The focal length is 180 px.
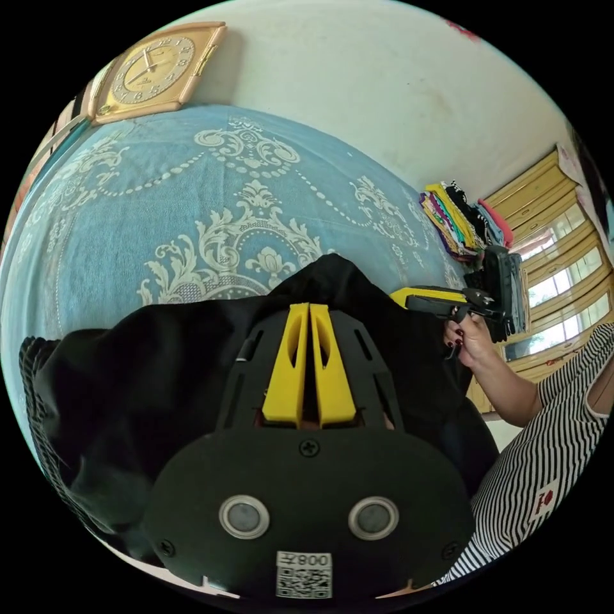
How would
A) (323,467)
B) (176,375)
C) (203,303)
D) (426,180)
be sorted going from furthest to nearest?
(426,180)
(203,303)
(176,375)
(323,467)

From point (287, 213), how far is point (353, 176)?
1.100ft

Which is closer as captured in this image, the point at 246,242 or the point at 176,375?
the point at 176,375

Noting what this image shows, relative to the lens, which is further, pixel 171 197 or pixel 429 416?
pixel 429 416

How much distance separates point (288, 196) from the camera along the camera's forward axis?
0.27 meters

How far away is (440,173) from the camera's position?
727 mm

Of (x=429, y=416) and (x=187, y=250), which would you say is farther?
(x=429, y=416)

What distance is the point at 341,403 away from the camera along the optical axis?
65 millimetres

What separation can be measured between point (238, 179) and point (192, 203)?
9.5 cm

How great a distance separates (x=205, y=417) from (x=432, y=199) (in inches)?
44.02

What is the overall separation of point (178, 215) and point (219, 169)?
0.12m

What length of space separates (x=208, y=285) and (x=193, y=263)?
0.105 ft

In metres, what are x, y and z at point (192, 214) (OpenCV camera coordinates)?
(-0.148, -0.123, 0.175)

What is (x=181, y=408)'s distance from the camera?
0.323ft

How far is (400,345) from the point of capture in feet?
0.81

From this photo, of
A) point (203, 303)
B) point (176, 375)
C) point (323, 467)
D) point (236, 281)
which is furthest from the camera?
point (236, 281)

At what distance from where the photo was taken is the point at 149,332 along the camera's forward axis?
0.10 m

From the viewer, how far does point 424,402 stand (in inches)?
9.35

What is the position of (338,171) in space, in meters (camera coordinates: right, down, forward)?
(0.072, -0.375, 0.388)

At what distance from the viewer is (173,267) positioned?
0.492ft

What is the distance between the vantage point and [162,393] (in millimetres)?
92

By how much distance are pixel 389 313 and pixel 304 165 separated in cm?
36.3

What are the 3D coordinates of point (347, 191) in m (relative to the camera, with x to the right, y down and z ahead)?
(0.088, -0.291, 0.369)
